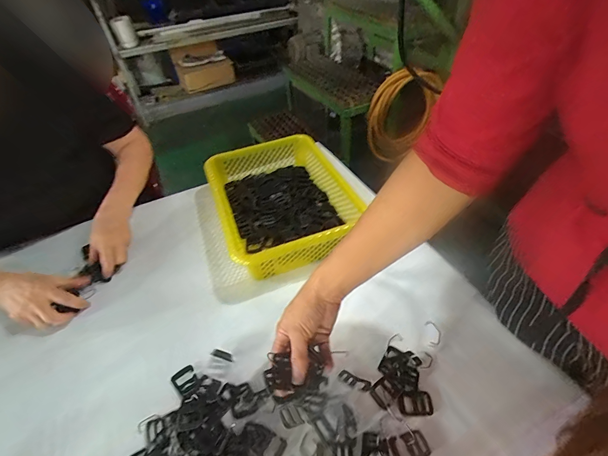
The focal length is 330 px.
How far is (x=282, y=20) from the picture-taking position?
2.525 m

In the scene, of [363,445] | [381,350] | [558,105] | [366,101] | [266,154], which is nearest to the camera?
[558,105]

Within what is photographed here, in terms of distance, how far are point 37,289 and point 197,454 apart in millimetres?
376

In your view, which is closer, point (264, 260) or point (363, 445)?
point (363, 445)

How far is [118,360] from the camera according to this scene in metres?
0.500

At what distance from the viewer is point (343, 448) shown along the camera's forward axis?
1.296 ft

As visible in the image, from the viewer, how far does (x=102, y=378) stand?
1.571ft

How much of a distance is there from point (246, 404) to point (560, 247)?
0.417 m

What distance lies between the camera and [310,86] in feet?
6.716

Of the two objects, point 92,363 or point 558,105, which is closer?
point 558,105

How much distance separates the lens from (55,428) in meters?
0.428

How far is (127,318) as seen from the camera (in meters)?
0.555

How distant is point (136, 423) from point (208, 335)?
5.66 inches

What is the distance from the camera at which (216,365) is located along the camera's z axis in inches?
19.09

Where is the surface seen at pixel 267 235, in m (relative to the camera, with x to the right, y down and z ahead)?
(-0.074, 0.016, 0.672)

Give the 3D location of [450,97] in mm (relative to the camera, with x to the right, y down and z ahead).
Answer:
(127, -113, 285)

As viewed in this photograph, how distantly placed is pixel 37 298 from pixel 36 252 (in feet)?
0.733

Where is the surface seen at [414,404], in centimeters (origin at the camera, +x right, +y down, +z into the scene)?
(14.2, 22.7, 42.1)

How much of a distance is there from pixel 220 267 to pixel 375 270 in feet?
1.123

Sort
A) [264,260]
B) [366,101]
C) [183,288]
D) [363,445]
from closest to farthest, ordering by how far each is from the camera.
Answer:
[363,445], [264,260], [183,288], [366,101]

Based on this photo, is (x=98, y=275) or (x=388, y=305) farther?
(x=98, y=275)

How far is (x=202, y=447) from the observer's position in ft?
1.316

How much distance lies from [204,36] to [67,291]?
2461 millimetres
